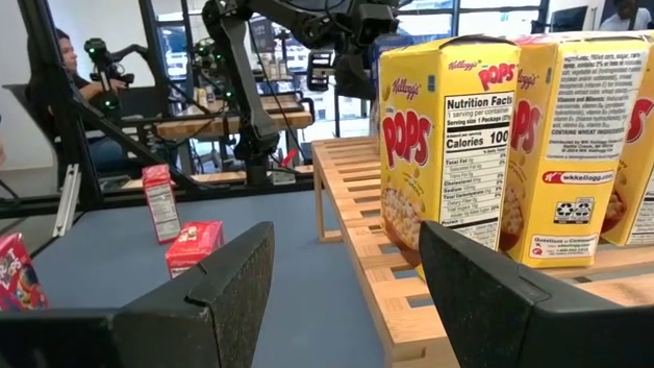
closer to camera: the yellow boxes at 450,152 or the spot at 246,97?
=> the yellow boxes at 450,152
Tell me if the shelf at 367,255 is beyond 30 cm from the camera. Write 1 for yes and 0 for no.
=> 0
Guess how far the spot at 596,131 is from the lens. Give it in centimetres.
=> about 15.5 cm
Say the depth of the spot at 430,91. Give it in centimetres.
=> about 15.3 cm
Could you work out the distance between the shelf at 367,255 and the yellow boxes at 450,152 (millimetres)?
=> about 93 mm
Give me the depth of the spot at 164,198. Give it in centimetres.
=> about 55.1 cm
